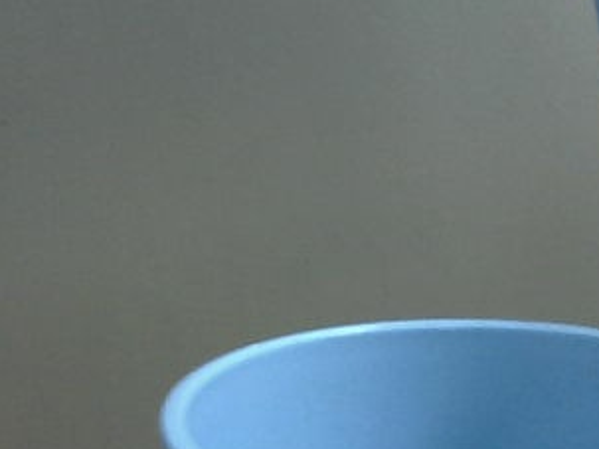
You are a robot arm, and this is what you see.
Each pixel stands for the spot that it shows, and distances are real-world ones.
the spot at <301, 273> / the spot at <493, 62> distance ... 8.5 cm
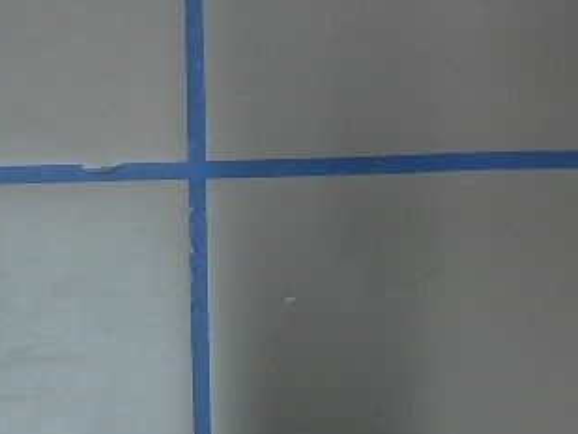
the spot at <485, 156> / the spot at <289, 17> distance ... 13.1 cm
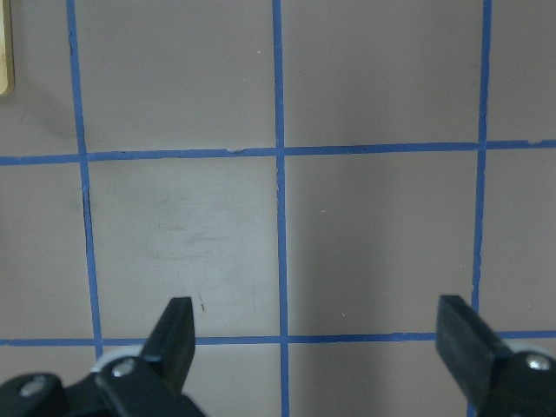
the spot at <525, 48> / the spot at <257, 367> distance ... 50.1 cm
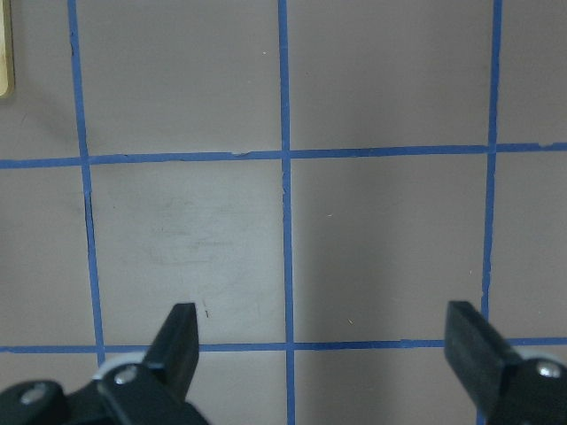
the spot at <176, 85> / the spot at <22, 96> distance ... 18.3 cm
